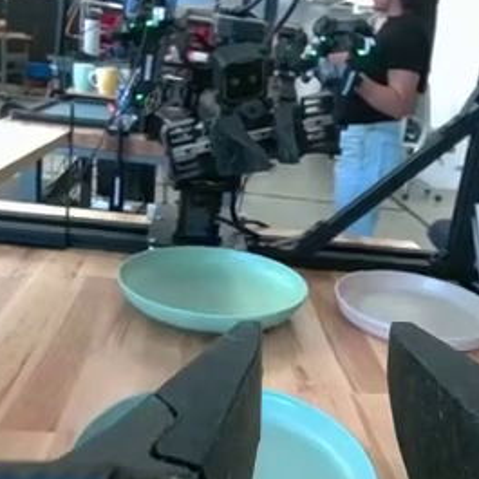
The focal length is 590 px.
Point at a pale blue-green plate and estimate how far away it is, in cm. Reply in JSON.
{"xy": [206, 288], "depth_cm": 66.6}
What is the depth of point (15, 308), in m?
0.56
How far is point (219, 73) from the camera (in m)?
0.59
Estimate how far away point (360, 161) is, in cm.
217.3
